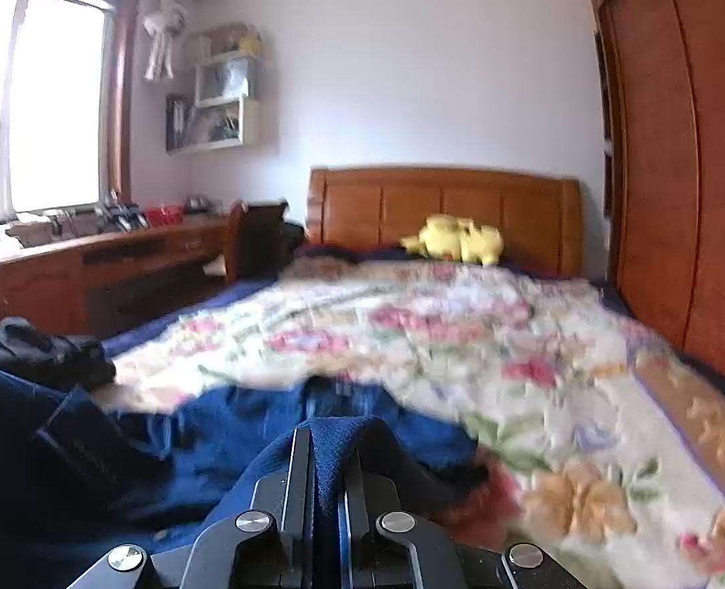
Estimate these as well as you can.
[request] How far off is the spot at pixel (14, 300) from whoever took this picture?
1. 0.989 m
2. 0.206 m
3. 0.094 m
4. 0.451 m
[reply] 1.
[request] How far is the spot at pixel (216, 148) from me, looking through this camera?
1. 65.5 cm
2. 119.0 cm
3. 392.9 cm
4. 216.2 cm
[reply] 4.
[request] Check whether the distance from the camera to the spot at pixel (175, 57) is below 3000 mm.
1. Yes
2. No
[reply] 1.
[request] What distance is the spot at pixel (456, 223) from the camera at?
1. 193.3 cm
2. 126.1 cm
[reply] 1.
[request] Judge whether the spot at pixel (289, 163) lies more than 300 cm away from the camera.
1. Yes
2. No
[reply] 2.
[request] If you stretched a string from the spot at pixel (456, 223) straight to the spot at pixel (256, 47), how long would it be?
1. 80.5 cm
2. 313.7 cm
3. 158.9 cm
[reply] 3.
